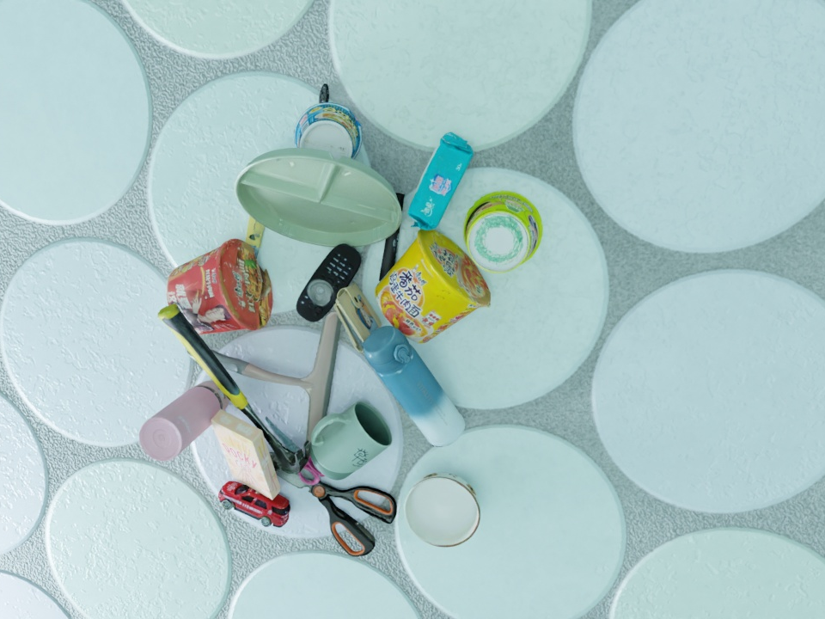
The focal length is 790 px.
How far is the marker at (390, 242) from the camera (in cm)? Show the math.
Edge pixels: (398, 192), (386, 275)
Actual size parallel to the image plane ~ 12.2 cm
Size in pixels = sqrt((398 - 386)**2 + (275 - 192)**2) = 84 px
Depth = focal length * actual size / size in pixels = 790 * 12.2 / 84 = 114.7 cm
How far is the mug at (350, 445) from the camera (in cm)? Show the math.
Edge pixels: (312, 462), (381, 416)
Actual size parallel to the image plane ~ 12.4 cm
Size in pixels = sqrt((381 - 312)**2 + (462 - 416)**2) = 83 px
Depth = focal length * actual size / size in pixels = 790 * 12.4 / 83 = 118.0 cm
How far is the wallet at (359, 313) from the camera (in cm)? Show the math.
Edge pixels: (341, 288), (368, 337)
Actual size parallel to the image plane ~ 7.9 cm
Size in pixels = sqrt((368 - 341)**2 + (337 - 288)**2) = 56 px
Depth = focal length * actual size / size in pixels = 790 * 7.9 / 56 = 111.4 cm
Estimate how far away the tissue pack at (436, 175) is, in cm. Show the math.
Edge pixels: (462, 138), (417, 227)
Actual size parallel to the image plane ~ 13.6 cm
Size in pixels = sqrt((462 - 417)**2 + (227 - 138)**2) = 100 px
Depth = focal length * actual size / size in pixels = 790 * 13.6 / 100 = 107.4 cm
